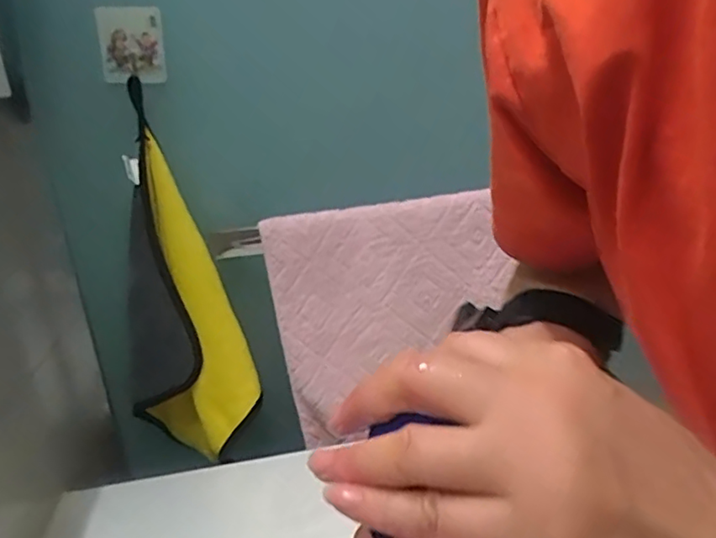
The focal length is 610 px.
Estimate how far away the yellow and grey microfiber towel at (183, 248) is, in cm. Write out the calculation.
Opposite edges: (137, 75), (156, 426)
Actual size ≈ 37.0 cm
Apparent size = √((156 − 137)² + (426 − 75)²) = 352 px
Depth = focal length × actual size ÷ apparent size = 610 × 37.0 ÷ 352 = 64.1 cm
